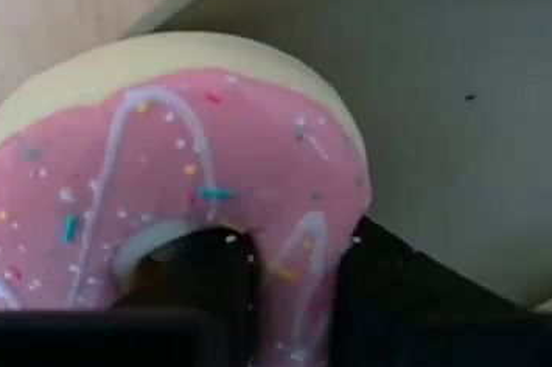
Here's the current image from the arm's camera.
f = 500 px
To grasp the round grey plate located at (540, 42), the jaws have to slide right.
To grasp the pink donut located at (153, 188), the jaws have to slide left.
